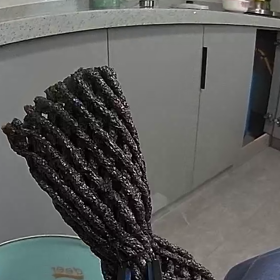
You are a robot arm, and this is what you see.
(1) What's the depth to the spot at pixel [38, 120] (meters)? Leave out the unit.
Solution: 0.122
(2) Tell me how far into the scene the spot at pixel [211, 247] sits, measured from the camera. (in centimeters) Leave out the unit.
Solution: 107.2
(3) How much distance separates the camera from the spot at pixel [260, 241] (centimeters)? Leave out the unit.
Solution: 109.3
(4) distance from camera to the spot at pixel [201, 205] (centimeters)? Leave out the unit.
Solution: 128.4
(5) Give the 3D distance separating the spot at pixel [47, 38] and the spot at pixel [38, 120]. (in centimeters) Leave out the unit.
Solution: 56.1
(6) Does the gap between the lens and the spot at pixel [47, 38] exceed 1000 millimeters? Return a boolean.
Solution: False
